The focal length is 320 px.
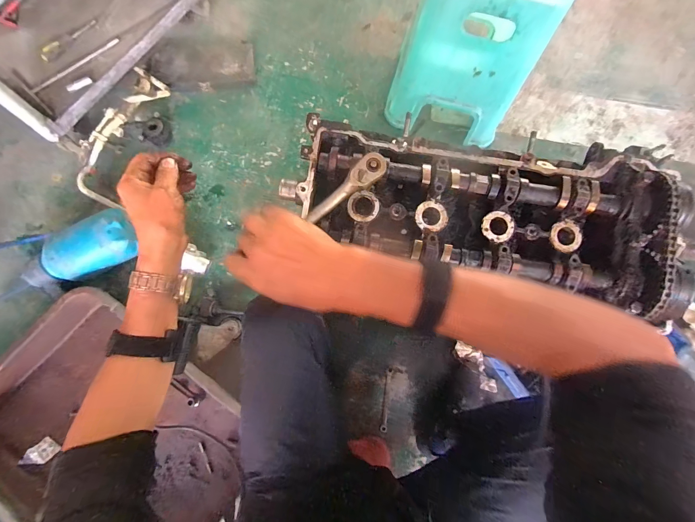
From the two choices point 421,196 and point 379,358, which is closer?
point 421,196

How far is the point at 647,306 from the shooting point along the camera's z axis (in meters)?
0.36

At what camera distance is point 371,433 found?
0.82 meters

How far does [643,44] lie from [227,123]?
153.3 cm

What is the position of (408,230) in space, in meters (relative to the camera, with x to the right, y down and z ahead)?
(0.078, -0.040, 0.408)

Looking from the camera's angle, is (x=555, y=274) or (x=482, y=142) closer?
(x=555, y=274)

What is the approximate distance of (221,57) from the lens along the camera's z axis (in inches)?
40.00

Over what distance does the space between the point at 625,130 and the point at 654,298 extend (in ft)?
3.46

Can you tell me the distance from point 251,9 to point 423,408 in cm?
143.2

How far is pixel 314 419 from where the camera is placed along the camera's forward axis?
0.83m

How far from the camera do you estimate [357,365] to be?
860mm

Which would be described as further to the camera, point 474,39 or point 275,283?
point 474,39

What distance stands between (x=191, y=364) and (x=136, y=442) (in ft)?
0.86

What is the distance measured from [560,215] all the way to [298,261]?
0.34 m

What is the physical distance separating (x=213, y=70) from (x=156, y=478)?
116.0 centimetres

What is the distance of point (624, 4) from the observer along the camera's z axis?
1.23 m

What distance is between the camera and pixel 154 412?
1.133 ft

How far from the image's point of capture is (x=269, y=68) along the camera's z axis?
1.08m

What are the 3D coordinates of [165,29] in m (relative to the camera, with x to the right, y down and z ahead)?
(-0.556, -0.706, 0.971)

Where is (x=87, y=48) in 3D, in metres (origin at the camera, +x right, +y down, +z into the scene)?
(-0.739, -0.603, 0.901)

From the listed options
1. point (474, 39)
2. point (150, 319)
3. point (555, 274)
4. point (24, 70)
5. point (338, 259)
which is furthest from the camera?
point (24, 70)

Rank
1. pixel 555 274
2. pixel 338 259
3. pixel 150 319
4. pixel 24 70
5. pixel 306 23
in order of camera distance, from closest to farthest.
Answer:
1. pixel 338 259
2. pixel 150 319
3. pixel 555 274
4. pixel 24 70
5. pixel 306 23

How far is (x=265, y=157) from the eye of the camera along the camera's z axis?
999mm
